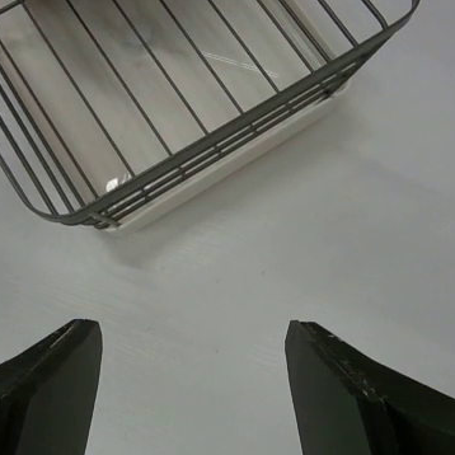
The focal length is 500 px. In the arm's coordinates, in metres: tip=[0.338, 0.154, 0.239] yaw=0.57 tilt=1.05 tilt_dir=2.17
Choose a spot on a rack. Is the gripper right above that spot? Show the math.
Rack: at (117, 90)
Spot straight below the gripper: (212, 350)
Error right in the image ~ -0.074 m
Error up in the image ~ 0.210 m
Image right, in the arm's axes = (cos(yaw), sin(yaw)) = (cos(0.57), sin(0.57)) = (0.842, 0.540)
Image up, in the arm's axes = (-sin(yaw), cos(yaw)) = (-0.540, 0.842)
Move = error right * image right + error up * image up = -0.074 * (0.842, 0.540) + 0.210 * (-0.540, 0.842) = (-0.176, 0.137) m
Goal = tip + move = (0.338, 0.154) + (-0.176, 0.137) = (0.162, 0.291) m
Distance to move = sqrt((-0.176)**2 + 0.137**2) = 0.223 m
Lined up (within 0.02 m)? 0.223 >= 0.02, so no
